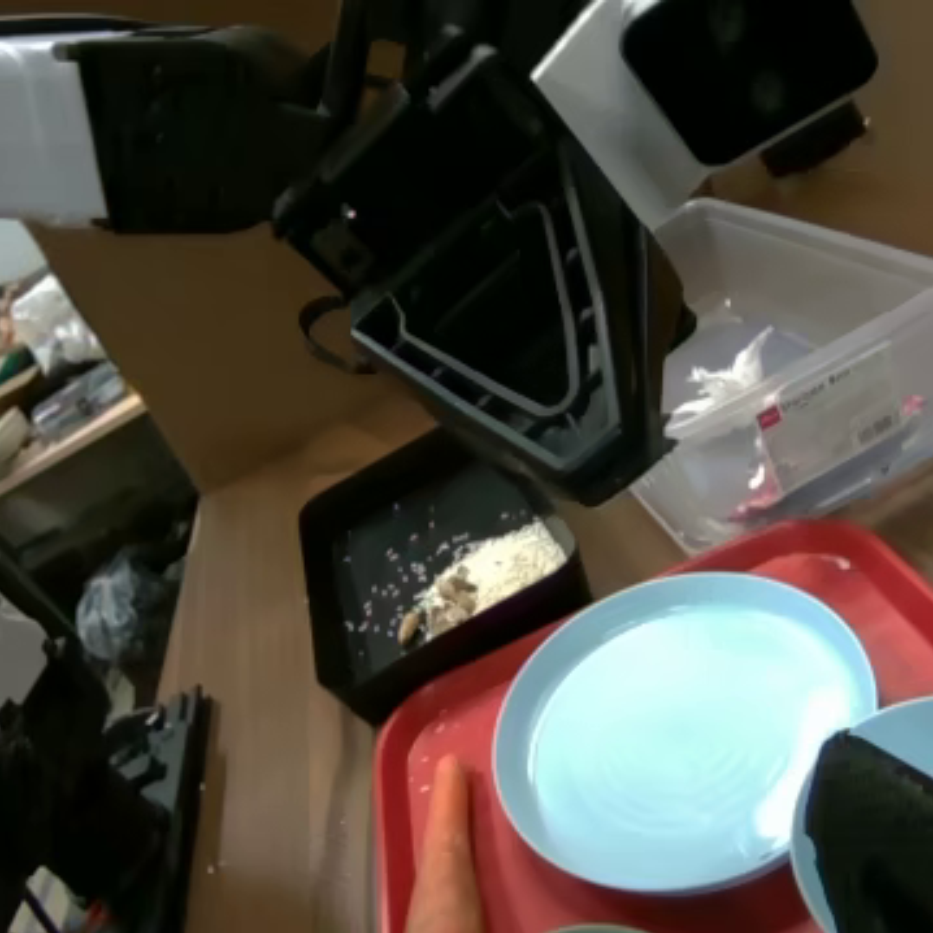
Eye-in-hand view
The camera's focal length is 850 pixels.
Q: The light blue bowl at (679, 700) is on the left or the right of the end effector?
A: right
Q: Given the gripper's current pointing direction, how far ahead of the fingertips is the light blue bowl at (679, 700) in inches?
A: 10.8 inches
